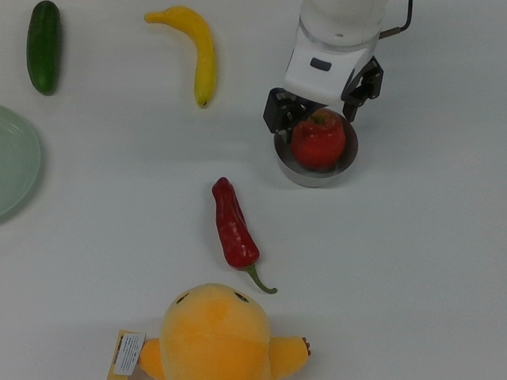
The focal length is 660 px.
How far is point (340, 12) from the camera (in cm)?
63.6
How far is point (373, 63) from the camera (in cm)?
81.0
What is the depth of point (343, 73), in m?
0.684
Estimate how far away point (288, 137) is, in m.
0.867
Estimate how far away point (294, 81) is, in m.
0.690
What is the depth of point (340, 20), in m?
0.649
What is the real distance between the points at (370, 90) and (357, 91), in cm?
2.2
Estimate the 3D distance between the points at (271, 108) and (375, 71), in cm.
13.3
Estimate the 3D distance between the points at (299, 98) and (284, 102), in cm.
2.2
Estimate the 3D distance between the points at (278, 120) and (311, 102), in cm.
4.5
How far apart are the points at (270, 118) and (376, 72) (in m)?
0.140
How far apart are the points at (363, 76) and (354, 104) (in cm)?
5.3
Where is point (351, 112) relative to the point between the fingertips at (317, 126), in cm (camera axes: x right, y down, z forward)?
4.3, -1.6, -1.7
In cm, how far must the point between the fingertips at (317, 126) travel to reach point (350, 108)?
5.0
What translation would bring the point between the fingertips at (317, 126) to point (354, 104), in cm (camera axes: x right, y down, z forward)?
4.4, -2.5, -2.9
